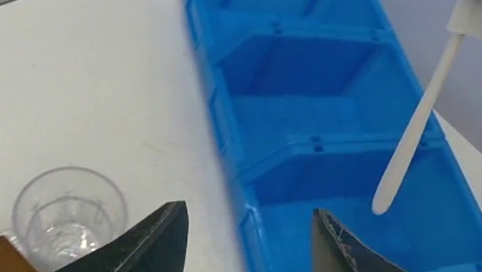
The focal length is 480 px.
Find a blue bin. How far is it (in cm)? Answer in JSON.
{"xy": [338, 107], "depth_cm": 66.2}
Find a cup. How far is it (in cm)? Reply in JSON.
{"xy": [68, 215], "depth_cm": 43.2}
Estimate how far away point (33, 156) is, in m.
0.478
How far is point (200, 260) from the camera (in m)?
0.486
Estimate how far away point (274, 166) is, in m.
0.462
